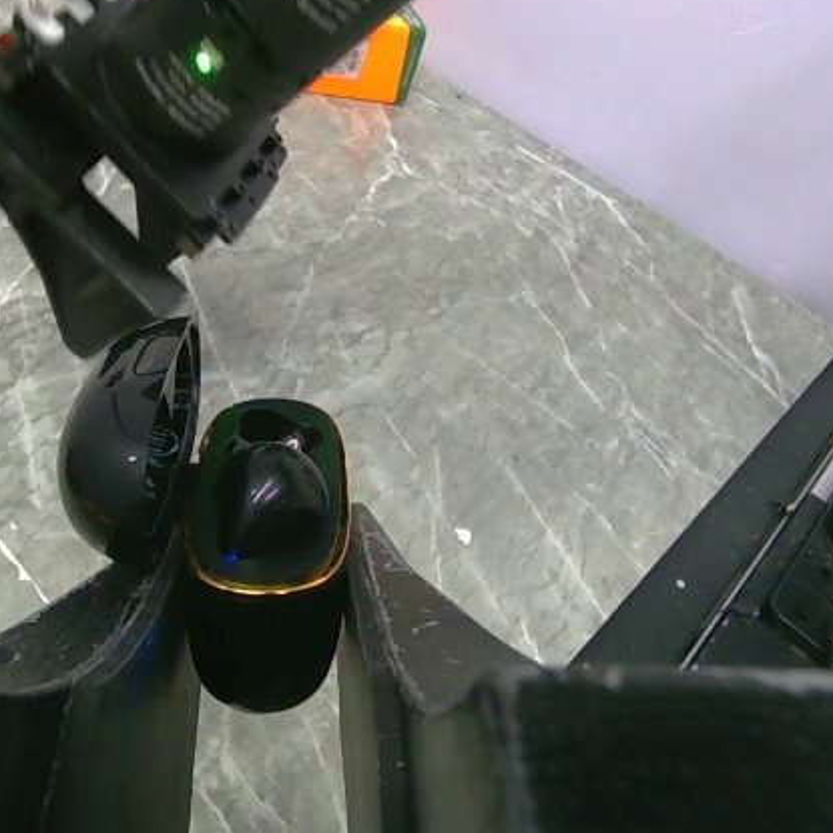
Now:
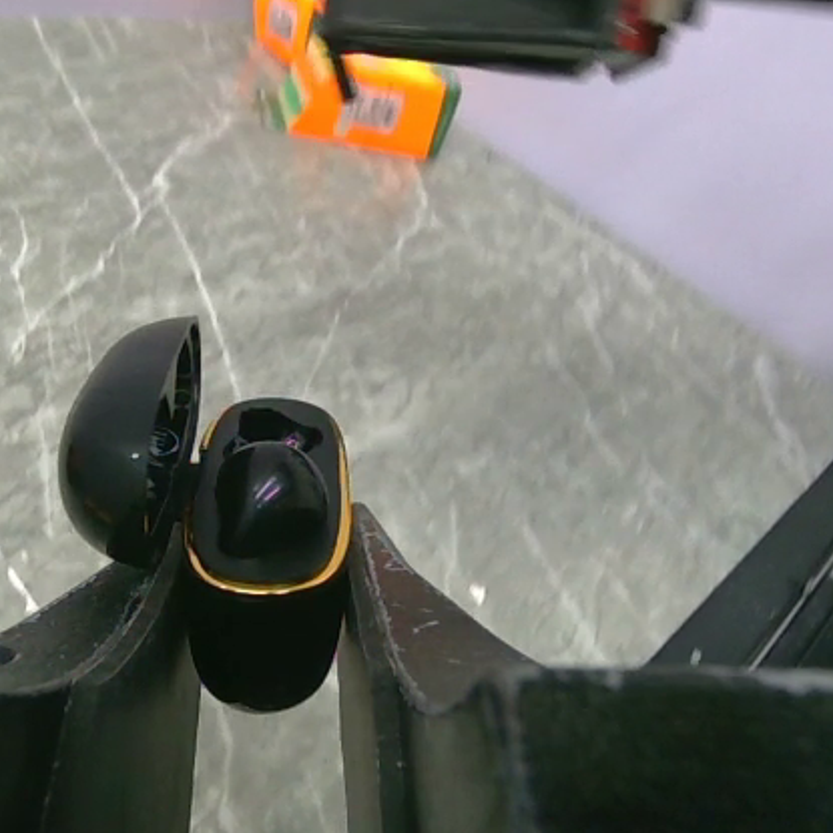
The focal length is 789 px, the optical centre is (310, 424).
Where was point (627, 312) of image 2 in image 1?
[603, 247]
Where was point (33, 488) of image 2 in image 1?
[17, 460]
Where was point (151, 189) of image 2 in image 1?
hidden
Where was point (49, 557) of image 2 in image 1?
[37, 526]
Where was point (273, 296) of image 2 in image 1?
[247, 252]
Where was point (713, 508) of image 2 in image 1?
[693, 438]
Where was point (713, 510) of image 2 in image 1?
[693, 440]
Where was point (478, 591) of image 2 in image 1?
[464, 533]
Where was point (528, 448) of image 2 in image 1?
[509, 389]
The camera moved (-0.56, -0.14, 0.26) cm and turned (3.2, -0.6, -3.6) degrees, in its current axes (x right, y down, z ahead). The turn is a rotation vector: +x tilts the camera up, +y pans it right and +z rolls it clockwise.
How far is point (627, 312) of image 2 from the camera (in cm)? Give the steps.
Same point in image 1: (603, 247)
Lens distortion: small
Corrected for the turn = (603, 247) rotated by (-3.2, 0.6, 3.6) degrees = (618, 311)
Shift in x = 618 - 627 = -9 px, too small to triangulate
Depth ≈ 60.8 cm
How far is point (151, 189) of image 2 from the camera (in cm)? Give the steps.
Same point in image 1: hidden, so can't triangulate
Depth ≈ 54.6 cm
